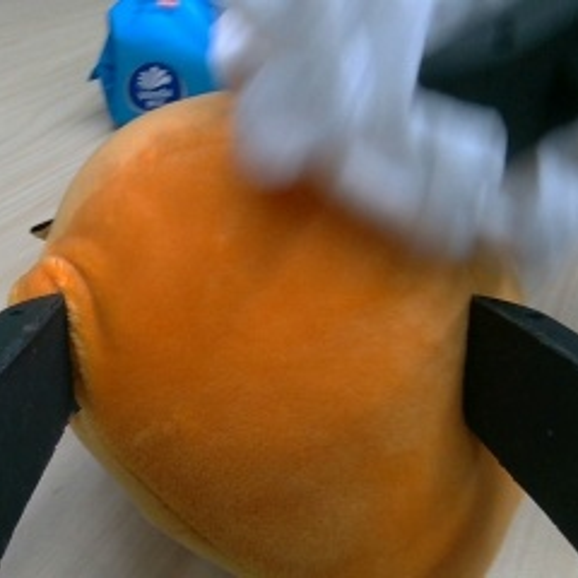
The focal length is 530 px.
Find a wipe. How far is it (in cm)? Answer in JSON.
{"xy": [316, 59], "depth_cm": 6.5}
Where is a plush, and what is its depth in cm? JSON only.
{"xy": [270, 323], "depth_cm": 8.3}
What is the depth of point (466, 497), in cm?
8.8
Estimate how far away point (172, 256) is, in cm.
8.6
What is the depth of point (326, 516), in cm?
9.4
